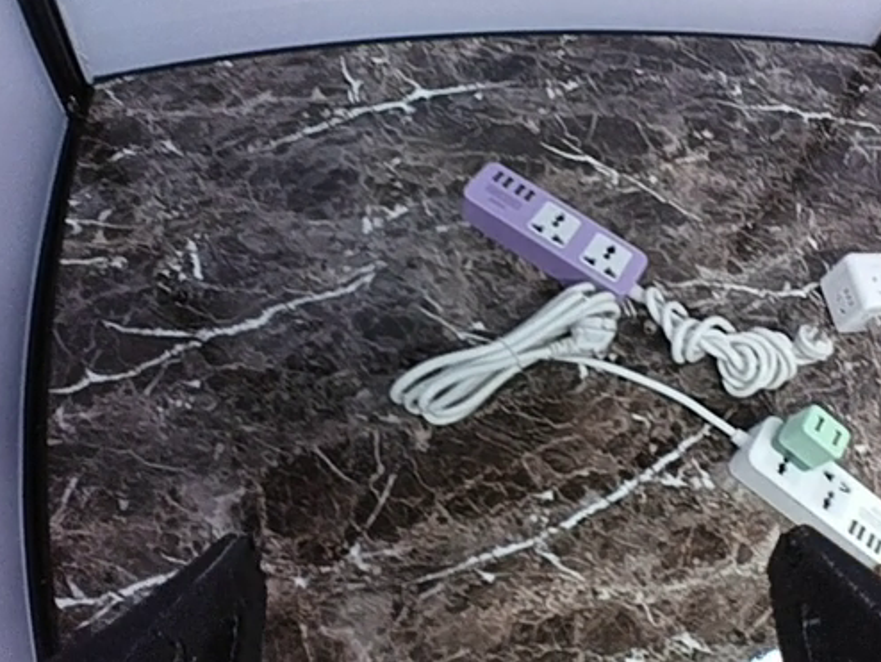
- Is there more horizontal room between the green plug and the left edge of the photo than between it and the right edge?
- Yes.
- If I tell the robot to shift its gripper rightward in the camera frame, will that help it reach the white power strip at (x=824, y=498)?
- Yes.
